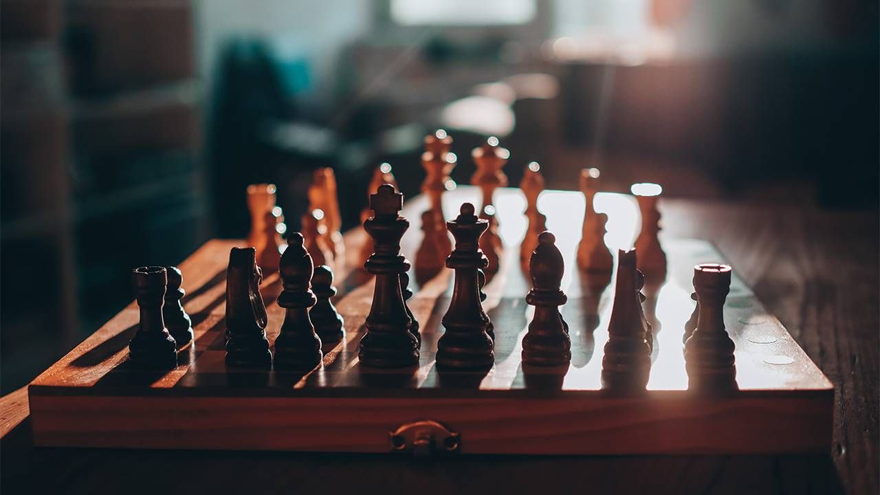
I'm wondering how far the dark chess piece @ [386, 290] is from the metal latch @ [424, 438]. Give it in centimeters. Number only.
6.5
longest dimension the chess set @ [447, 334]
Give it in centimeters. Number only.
28.4
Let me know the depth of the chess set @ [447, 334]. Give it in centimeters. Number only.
53.5
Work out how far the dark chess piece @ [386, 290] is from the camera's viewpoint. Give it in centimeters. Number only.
54.4
